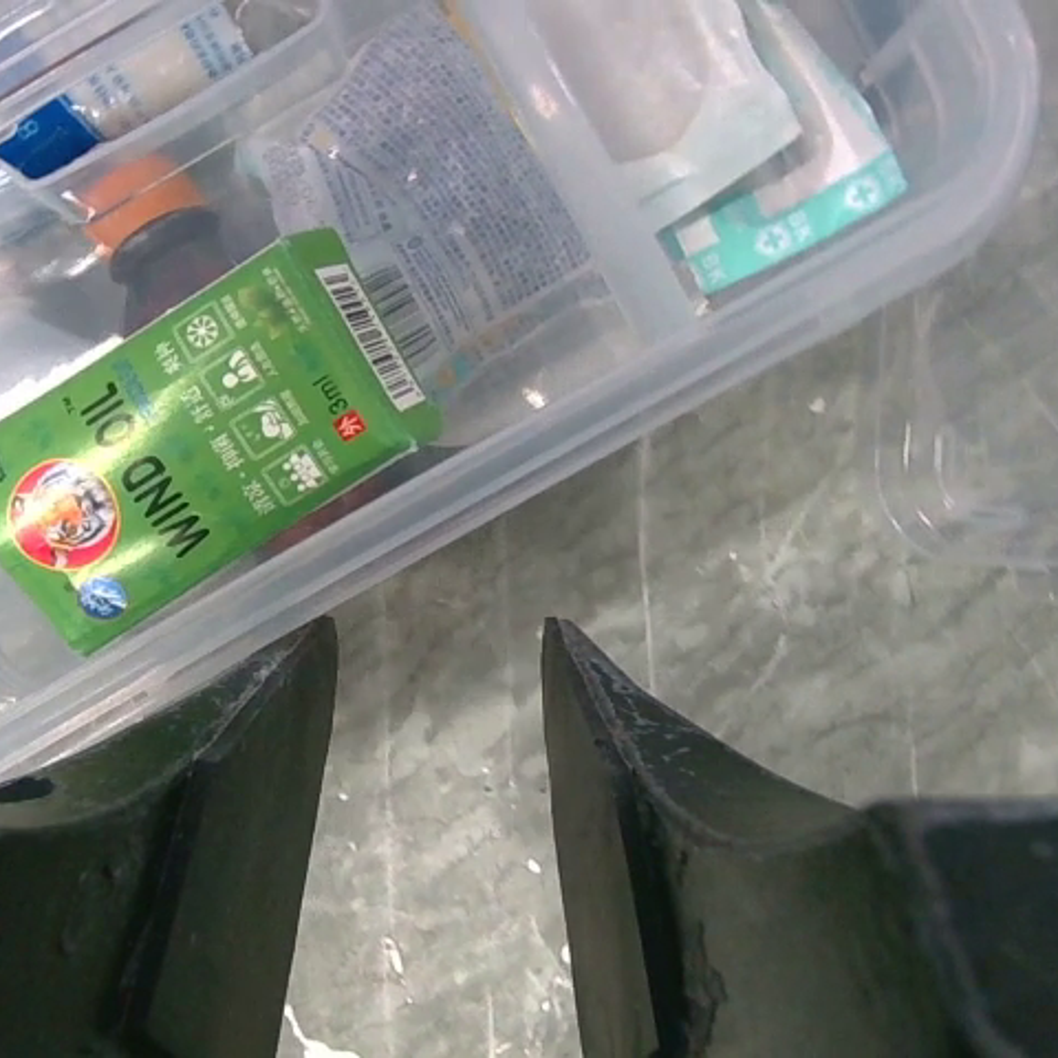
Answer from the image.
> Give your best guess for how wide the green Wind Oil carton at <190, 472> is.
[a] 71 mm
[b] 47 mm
[b] 47 mm
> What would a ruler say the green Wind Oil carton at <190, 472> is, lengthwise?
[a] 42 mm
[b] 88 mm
[b] 88 mm
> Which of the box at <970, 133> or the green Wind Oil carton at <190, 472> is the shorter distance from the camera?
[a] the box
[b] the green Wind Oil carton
[b] the green Wind Oil carton
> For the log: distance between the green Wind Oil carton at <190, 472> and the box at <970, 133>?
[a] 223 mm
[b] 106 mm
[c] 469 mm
[a] 223 mm
